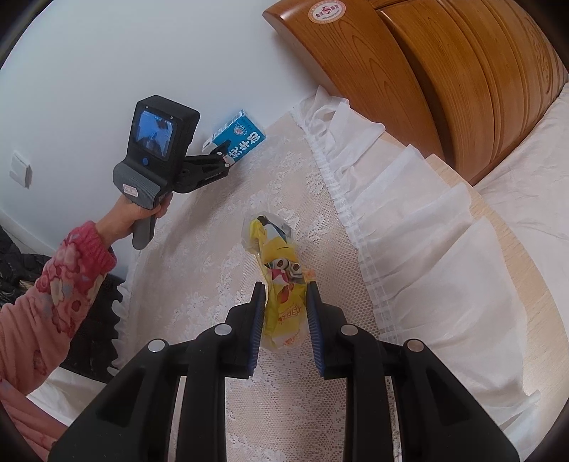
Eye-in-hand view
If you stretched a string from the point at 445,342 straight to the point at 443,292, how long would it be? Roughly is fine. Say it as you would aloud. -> thirty-six millimetres
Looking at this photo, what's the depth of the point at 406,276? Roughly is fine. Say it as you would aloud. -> one hundred forty-six millimetres
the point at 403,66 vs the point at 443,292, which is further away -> the point at 403,66
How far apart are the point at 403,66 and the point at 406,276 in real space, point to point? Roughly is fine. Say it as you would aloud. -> three hundred five millimetres
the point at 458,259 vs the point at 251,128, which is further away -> the point at 251,128
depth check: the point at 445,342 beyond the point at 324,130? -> no
